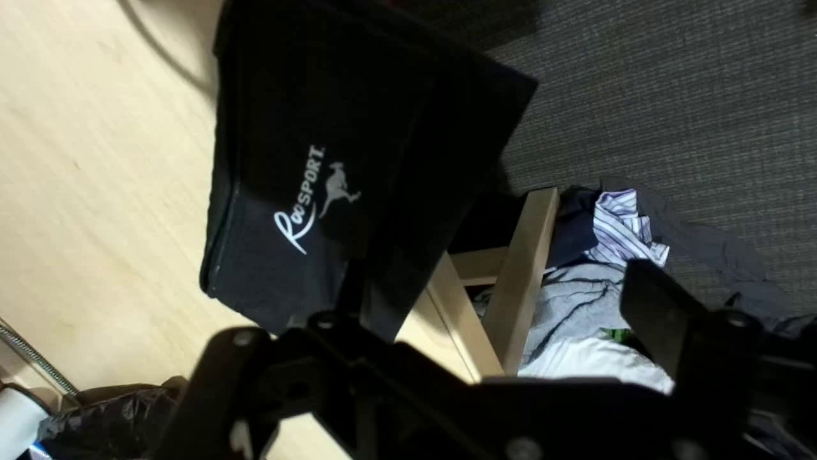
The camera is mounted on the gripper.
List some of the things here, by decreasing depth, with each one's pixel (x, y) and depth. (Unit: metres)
white cloth: [596, 357]; 0.942 m
striped cloth: [622, 236]; 0.930 m
gray cloth: [575, 301]; 0.923 m
dark blue cloth: [574, 234]; 0.914 m
white cylinder: [20, 416]; 0.515 m
metal spring: [9, 335]; 0.484 m
black plastic bag: [127, 427]; 0.428 m

